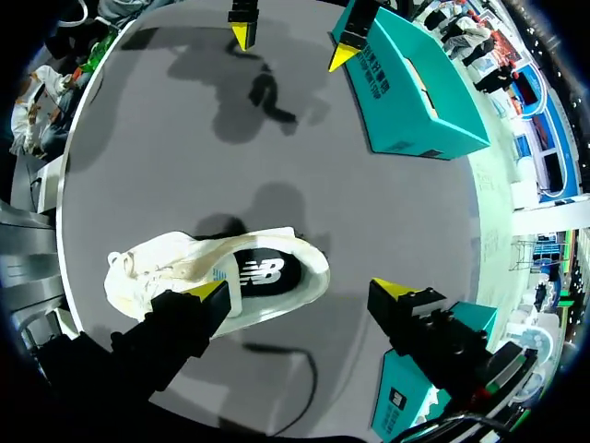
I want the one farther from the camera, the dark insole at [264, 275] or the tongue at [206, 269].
The dark insole
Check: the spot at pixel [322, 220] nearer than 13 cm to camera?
No
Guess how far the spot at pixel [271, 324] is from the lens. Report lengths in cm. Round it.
25 cm
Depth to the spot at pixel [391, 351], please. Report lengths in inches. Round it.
12 in
